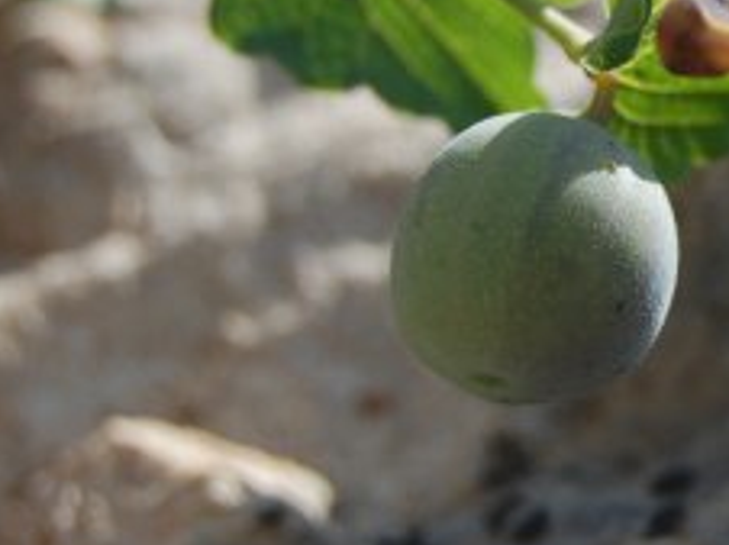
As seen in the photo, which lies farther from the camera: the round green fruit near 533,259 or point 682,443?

point 682,443

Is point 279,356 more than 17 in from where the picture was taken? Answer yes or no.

No

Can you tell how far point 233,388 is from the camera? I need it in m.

0.340

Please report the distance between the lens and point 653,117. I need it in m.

0.275

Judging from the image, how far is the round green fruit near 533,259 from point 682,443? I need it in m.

0.075

